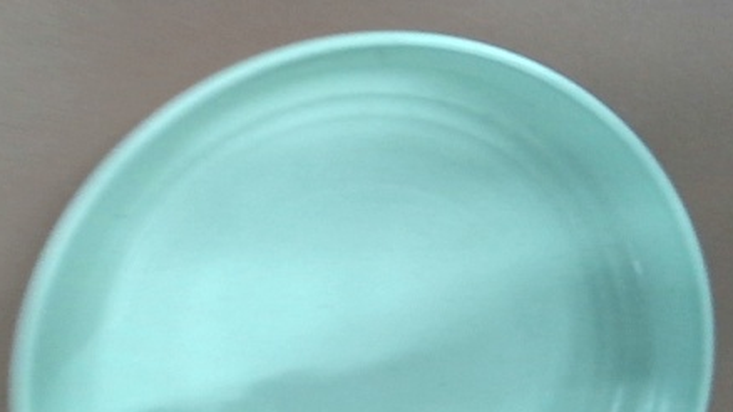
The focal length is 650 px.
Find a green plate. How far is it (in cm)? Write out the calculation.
Pixel: (387, 253)
Opposite edges: (37, 266), (710, 358)
Size in the image = √((710 - 37)² + (358 - 266)²) = 679 px
Actual size ≈ 19.1 cm
Depth = focal length · actual size / size in the image = 650 · 19.1 / 679 = 18.3 cm
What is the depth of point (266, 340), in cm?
19.4
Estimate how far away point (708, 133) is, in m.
0.203
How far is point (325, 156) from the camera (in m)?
0.185
